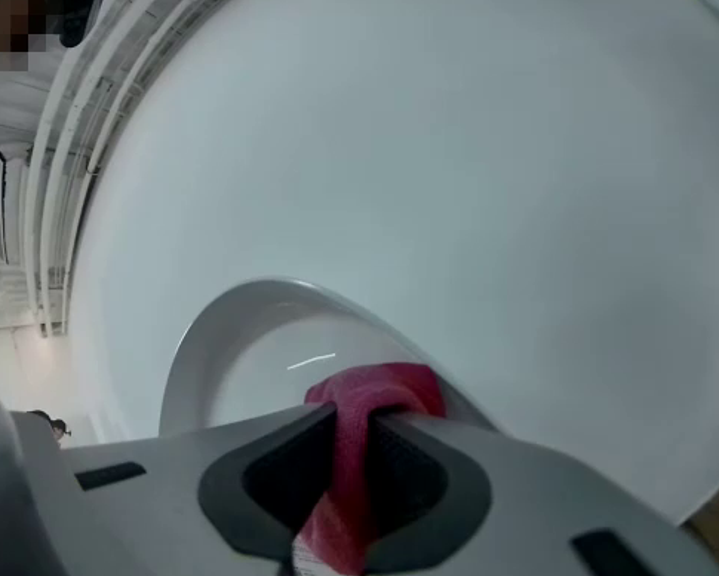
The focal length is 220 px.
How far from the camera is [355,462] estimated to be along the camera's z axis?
0.09 m

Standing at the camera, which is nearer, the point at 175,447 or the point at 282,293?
the point at 175,447

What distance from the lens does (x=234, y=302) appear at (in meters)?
0.18

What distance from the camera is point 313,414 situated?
87 mm

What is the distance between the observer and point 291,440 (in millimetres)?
65

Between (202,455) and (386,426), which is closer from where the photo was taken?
(202,455)

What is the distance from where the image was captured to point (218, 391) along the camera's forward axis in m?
0.20

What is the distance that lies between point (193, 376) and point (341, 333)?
0.18 meters

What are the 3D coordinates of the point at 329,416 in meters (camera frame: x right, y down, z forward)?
(-0.013, 0.056, 0.088)

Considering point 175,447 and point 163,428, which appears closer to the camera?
point 175,447

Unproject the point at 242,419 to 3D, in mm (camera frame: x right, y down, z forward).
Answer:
(-117, 132, 187)

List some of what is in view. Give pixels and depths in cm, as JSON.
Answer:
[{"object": "lid", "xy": [242, 354], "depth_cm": 20.3}, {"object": "cloth", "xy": [368, 398], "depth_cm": 9.7}]

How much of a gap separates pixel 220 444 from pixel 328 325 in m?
0.13

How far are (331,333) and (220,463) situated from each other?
0.13 meters

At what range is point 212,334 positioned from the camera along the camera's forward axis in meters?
0.20

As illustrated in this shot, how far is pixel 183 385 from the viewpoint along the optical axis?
19.1 centimetres

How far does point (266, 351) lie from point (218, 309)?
0.06 meters

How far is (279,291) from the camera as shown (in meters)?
0.17
